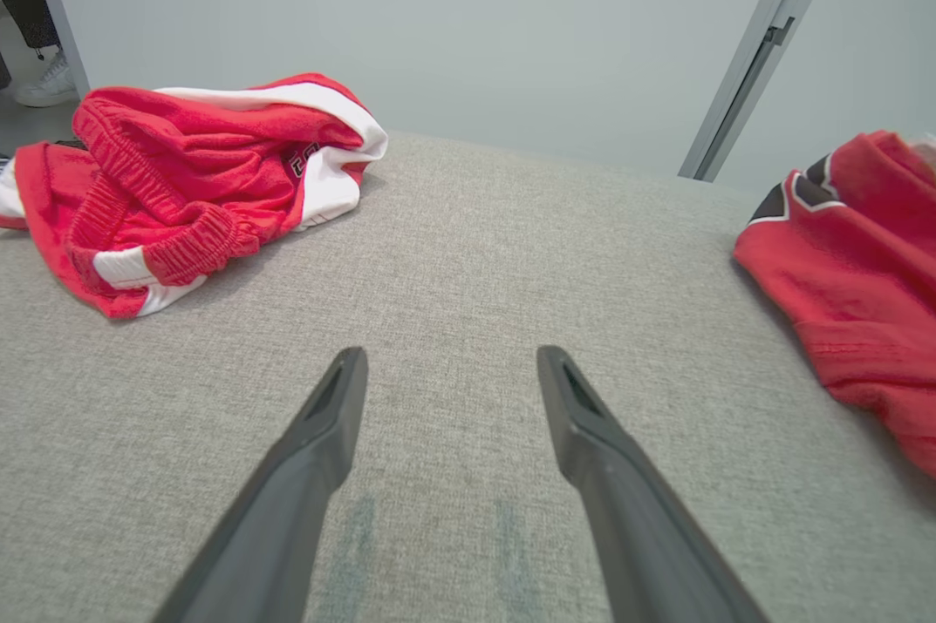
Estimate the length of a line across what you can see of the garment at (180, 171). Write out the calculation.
Physical span ≈ 17.3 cm
Edge pixels: (37, 246), (343, 87)
Apparent span = √((343 - 37)² + (246 - 87)²) = 345 px
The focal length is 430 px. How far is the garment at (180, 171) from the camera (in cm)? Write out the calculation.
Depth = focal length · physical span / apparent span = 430 · 17.3 / 345 = 21.6 cm
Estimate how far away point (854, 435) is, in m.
0.184
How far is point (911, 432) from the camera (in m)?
0.165
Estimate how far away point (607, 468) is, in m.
0.073
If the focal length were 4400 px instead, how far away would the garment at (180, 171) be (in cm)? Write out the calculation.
Depth = focal length · physical span / apparent span = 4400 · 17.3 / 345 = 220.6 cm
